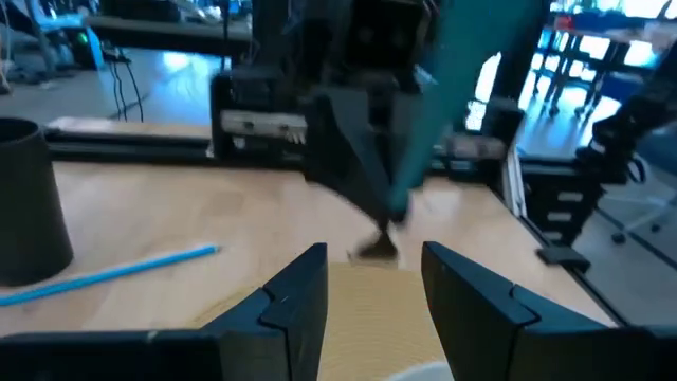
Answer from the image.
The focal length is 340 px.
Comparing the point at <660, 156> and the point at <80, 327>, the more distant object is the point at <660, 156>.
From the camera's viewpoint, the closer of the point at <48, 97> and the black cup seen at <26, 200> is the black cup seen at <26, 200>.
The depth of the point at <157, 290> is 30.8 cm.
